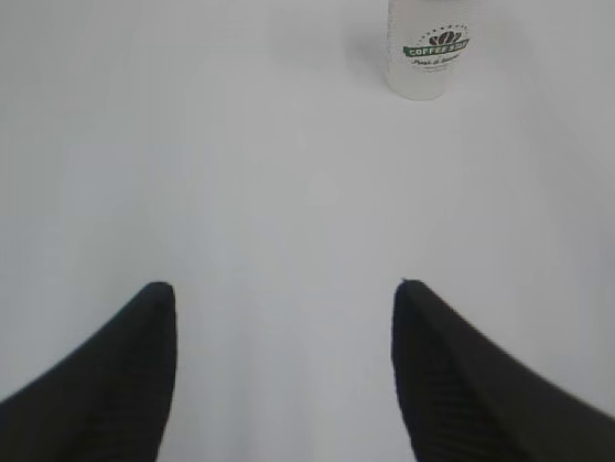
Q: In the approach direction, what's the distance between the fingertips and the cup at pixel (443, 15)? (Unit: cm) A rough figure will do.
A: Looks like 33 cm.
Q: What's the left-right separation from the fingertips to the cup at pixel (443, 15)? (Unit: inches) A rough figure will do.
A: Roughly 5 in to the right.
